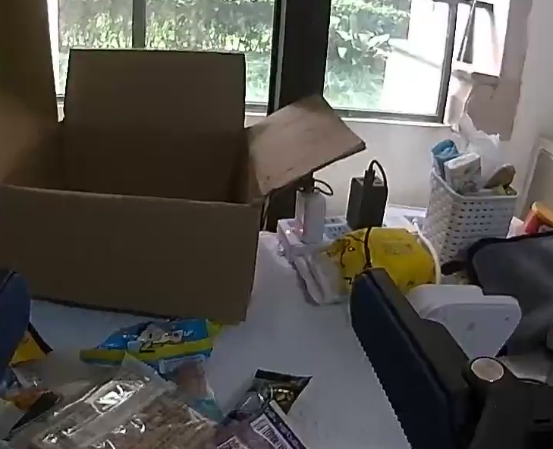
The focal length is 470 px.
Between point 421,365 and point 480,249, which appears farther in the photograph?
point 480,249

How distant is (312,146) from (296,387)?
0.833ft

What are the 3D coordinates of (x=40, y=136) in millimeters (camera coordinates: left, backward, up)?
(301, -539, 108)

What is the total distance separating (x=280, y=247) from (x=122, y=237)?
25.0cm

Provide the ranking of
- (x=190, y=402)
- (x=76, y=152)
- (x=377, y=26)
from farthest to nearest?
(x=377, y=26) → (x=76, y=152) → (x=190, y=402)

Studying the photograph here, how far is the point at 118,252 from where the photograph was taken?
1.400ft

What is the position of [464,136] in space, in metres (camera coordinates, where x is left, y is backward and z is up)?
(-0.255, -0.584, 0.106)

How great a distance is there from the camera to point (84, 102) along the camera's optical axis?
0.61 m

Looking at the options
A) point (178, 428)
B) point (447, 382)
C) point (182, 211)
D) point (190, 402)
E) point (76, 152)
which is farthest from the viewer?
point (76, 152)

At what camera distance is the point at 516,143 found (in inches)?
85.68

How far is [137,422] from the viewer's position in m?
0.28

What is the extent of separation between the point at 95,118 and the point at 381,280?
1.977 feet

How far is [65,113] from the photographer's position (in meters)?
0.61

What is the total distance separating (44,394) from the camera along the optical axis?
28.9 centimetres

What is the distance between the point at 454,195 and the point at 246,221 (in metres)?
0.26

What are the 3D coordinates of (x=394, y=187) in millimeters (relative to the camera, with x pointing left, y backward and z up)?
(-605, -2337, 171)

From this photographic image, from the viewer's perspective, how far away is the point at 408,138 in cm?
223.3

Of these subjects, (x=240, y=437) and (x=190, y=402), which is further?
(x=190, y=402)

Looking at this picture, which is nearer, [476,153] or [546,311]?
[546,311]

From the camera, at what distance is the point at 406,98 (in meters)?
2.27

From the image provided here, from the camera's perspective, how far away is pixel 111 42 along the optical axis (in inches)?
73.78

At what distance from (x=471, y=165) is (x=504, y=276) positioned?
13.9 centimetres

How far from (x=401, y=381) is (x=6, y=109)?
0.56 metres
